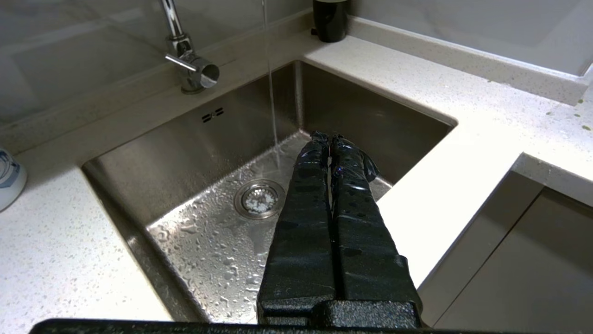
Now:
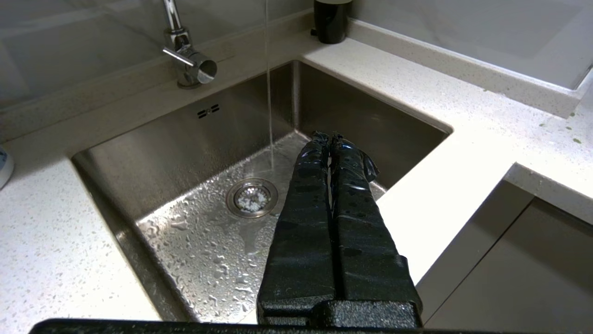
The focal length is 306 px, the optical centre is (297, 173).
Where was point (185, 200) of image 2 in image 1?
[194, 204]
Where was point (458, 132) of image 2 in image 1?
[463, 124]
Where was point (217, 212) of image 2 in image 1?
[225, 214]
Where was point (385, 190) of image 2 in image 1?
[391, 186]
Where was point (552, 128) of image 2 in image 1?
[560, 116]
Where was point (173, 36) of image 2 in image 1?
[175, 42]
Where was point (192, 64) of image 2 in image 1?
[194, 69]
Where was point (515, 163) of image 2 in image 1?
[522, 153]
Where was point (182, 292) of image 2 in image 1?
[194, 295]
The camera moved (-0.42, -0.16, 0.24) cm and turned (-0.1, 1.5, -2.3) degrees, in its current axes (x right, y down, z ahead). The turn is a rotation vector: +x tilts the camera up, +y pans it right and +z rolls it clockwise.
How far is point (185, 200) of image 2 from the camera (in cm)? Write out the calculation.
Match in image 1: (194, 204)
Lens distortion: small
With the camera's turn undone = (194, 204) rotated by (0.1, -1.5, 2.3) degrees = (184, 199)
Disparity in x = 184 - 185 = -1 px, too small to triangulate
Depth ~ 66.5 cm
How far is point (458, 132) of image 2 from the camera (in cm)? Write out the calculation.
Match in image 1: (463, 124)
Lens distortion: small
With the camera's turn undone = (463, 124) rotated by (0.1, -1.5, 2.3) degrees = (455, 131)
Disparity in x = 455 - 458 = -3 px, too small to triangulate
Depth ~ 50.0 cm
